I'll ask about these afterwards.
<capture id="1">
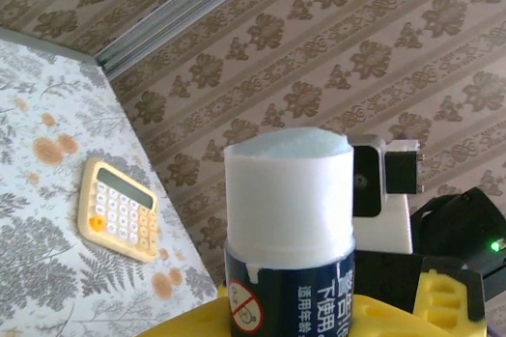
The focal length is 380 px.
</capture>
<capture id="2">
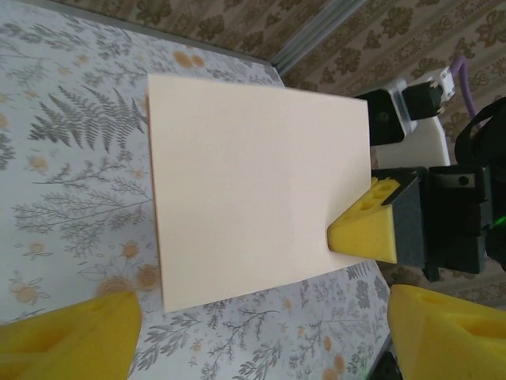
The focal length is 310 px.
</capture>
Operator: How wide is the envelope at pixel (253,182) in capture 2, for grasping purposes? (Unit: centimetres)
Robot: 9.9 cm
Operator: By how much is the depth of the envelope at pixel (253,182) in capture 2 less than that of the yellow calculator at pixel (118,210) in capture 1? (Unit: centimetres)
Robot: 35.8 cm
